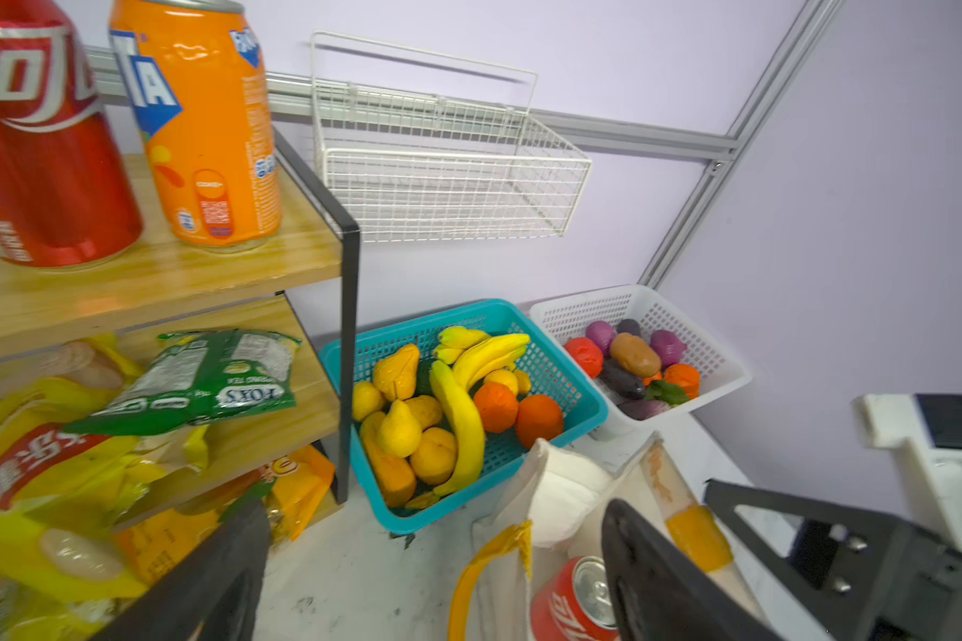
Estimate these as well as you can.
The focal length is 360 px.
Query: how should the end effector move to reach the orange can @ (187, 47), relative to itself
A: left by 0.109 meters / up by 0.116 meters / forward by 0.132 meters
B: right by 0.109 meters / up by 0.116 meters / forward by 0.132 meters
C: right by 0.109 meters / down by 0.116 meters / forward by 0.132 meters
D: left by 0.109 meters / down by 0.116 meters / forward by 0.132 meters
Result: A
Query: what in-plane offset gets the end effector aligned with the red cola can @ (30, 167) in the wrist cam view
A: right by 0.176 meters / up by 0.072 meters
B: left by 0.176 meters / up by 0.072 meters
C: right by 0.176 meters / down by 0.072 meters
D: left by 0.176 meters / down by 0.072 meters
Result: B
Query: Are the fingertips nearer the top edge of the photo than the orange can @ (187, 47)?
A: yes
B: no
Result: B
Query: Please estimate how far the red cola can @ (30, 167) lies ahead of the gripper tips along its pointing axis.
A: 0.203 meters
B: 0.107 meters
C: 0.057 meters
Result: B
